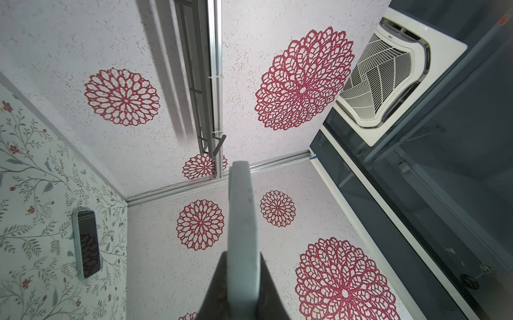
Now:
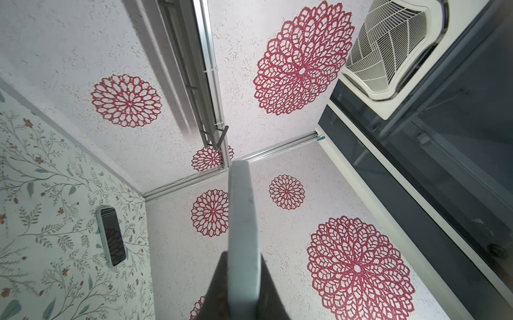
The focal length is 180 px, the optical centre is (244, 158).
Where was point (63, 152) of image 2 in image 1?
[44, 144]
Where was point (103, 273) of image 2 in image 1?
[71, 286]
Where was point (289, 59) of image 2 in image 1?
[292, 77]
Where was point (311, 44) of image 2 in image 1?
[314, 65]
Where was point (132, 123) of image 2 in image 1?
[125, 121]
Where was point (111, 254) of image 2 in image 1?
[83, 264]
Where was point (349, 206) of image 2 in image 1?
[338, 227]
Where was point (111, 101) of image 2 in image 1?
[106, 95]
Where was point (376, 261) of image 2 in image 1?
[363, 286]
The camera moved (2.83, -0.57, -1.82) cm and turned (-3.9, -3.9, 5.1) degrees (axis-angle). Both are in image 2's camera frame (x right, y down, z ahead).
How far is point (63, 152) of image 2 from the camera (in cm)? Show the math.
Same point in image 1: (44, 144)
Lens distortion: small
Corrected for the turn = (44, 144) rotated by (3.9, 3.9, -5.1) degrees = (68, 149)
Parallax in x = 68 − 63 = 5 px, too small to triangulate
Estimated depth ≈ 42.9 cm
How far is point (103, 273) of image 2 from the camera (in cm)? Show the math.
Same point in image 1: (71, 286)
Lens distortion: small, but non-square pixels can throw off triangulation
Estimated depth ≈ 43.4 cm
